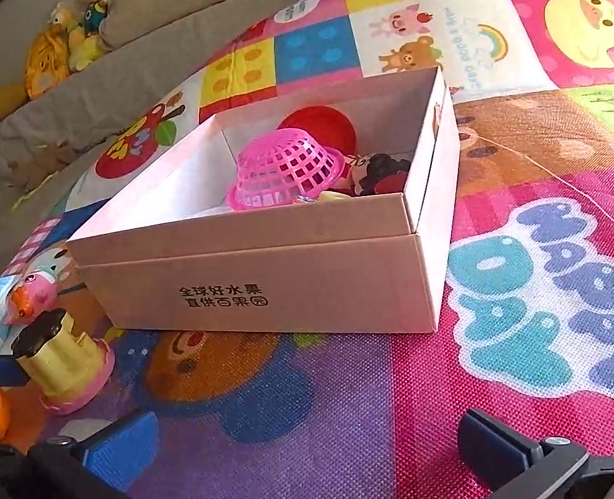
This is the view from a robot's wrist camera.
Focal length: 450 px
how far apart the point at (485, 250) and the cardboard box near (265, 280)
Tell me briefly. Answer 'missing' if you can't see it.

The point at (485, 250) and the cardboard box near (265, 280) are 0.117 meters apart.

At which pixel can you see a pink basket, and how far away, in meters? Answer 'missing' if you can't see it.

(286, 169), 0.281 meters

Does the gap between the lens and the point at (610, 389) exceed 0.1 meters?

Yep.

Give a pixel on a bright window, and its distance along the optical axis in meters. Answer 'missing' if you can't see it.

missing

